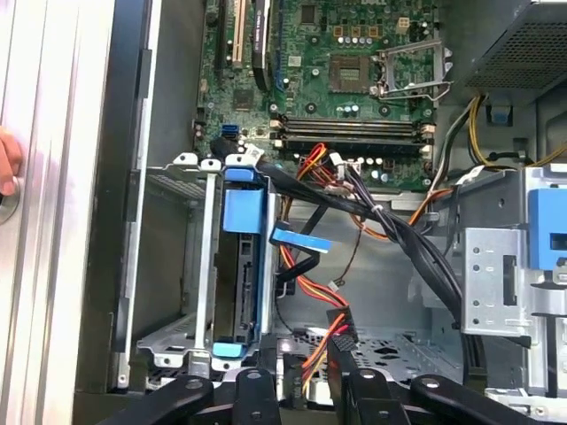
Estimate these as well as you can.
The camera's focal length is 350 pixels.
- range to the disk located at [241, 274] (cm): 22
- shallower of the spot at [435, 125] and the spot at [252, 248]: spot at [252, 248]
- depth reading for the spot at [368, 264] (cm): 36
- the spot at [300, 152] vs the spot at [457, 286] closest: spot at [457, 286]
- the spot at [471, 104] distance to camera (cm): 34
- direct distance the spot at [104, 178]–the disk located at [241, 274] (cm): 10
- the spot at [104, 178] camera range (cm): 20
